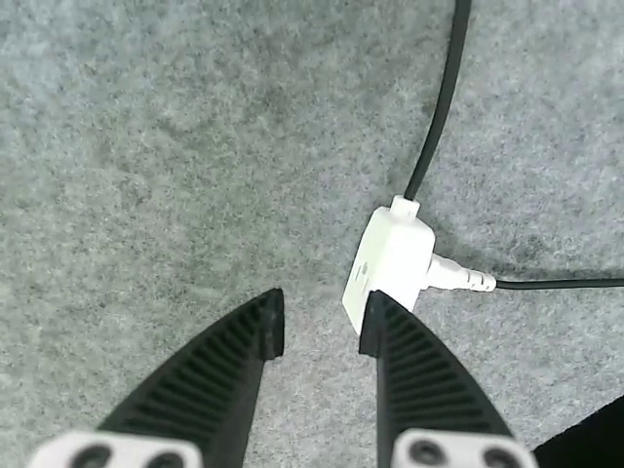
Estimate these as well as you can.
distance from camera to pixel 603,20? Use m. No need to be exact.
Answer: Around 0.17 m.
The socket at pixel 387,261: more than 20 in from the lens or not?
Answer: no
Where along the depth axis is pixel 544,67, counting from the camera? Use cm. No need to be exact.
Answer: That's 17 cm.
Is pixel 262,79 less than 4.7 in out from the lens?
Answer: no
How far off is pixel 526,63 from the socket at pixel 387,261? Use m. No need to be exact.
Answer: It comes to 0.09 m.
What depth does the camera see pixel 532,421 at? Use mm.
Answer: Around 232 mm.
